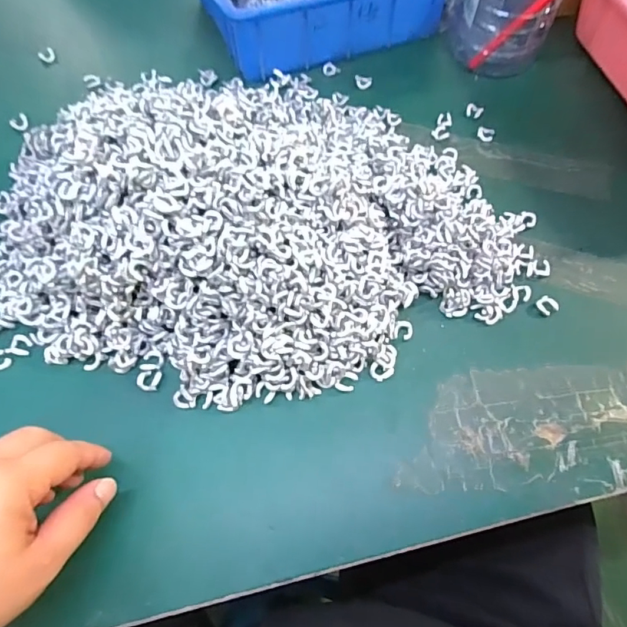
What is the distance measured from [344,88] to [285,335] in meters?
0.294

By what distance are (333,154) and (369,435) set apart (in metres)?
0.226

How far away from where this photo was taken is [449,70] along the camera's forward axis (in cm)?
49.4

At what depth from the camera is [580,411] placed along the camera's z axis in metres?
0.320

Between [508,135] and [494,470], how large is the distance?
0.321m

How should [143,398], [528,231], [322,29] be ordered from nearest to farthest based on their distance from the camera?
[143,398] < [528,231] < [322,29]

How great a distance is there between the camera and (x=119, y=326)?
0.344 meters

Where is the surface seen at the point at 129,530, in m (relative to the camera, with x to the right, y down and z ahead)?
(-0.111, 0.133, 0.285)

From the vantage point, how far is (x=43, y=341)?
1.145 feet

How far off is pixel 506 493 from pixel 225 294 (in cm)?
23.1

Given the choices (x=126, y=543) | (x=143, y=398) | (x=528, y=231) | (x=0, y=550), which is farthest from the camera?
(x=528, y=231)

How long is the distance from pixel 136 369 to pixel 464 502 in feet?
0.804

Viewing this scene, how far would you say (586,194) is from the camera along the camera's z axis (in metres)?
0.413

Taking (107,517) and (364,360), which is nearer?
(107,517)

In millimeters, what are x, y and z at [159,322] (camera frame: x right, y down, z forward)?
(-110, 8, 348)

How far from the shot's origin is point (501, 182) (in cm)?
42.3

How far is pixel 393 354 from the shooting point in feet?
1.124

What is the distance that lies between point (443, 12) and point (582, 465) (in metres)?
0.482

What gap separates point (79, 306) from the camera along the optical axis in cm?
34.5

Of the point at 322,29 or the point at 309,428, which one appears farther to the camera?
the point at 322,29

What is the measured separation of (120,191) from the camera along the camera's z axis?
1.094ft

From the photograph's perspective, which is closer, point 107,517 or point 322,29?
point 107,517

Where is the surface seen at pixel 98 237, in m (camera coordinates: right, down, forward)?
(-0.144, -0.050, 0.332)
